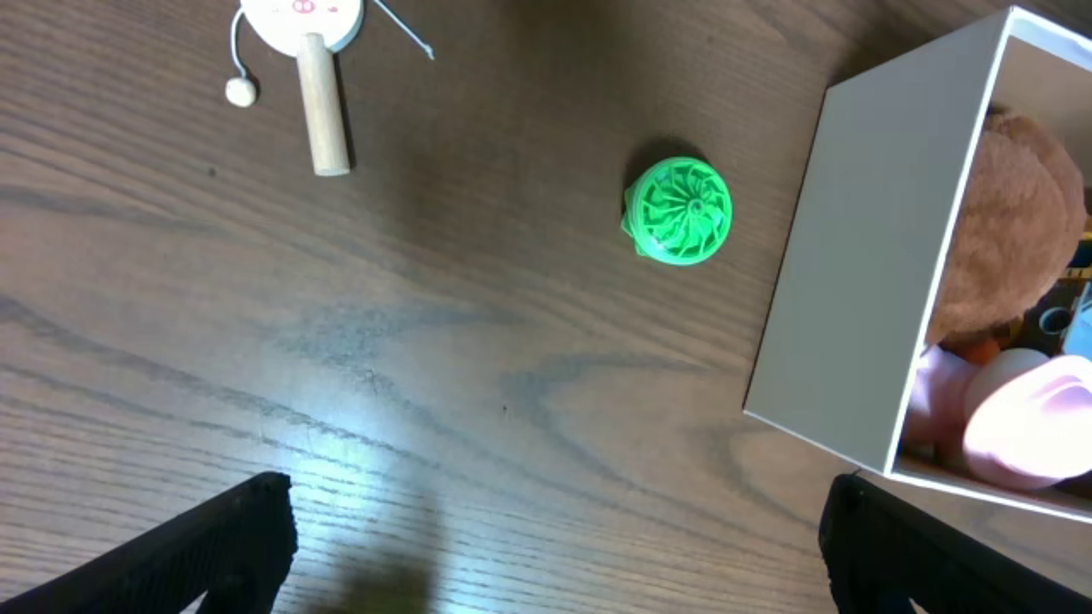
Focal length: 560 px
After swapping the positions of the green round toy and the brown plush in an editor, which side of the brown plush is the green round toy on, left or right?
[1] right [2] left

[1]

Spin the picture half a turn in its own plane. Which side of the green round toy is the brown plush on then, left or right?
[1] left [2] right

[1]

